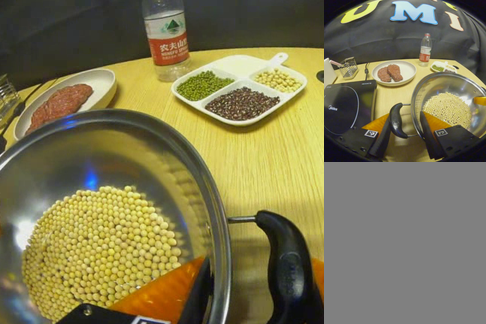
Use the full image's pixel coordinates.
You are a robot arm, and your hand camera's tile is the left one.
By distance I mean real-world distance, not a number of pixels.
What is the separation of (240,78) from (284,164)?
168mm

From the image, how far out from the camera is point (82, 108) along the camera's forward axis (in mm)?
397

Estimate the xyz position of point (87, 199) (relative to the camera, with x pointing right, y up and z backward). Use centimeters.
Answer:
(-7.9, -4.2, -24.0)

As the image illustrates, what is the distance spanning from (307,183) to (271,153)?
53 mm

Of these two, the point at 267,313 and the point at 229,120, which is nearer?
the point at 267,313

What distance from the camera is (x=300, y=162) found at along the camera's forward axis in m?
0.201

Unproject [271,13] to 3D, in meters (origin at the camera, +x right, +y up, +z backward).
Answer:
(0.175, 0.325, -0.341)

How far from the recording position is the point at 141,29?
44.7 cm

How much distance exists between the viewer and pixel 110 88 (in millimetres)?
361

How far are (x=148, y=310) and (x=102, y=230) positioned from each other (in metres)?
0.130

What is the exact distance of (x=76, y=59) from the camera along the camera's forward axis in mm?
531

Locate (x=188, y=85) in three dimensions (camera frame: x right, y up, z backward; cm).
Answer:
(3.3, 12.7, -33.9)

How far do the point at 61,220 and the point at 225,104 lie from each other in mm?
238

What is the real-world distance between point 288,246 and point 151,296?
0.075 metres

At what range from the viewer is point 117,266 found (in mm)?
183

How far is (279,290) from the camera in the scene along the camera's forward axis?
0.091m

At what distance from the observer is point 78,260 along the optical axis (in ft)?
0.643

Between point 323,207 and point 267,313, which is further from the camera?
point 323,207

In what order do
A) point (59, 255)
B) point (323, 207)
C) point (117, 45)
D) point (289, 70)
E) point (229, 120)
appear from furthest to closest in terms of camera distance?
point (117, 45) → point (289, 70) → point (229, 120) → point (59, 255) → point (323, 207)

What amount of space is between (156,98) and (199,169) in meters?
0.247

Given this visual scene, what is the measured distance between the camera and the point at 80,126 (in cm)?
22.4

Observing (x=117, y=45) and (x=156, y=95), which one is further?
(x=117, y=45)

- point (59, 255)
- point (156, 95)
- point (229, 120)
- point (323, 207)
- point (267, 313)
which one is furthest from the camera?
point (156, 95)
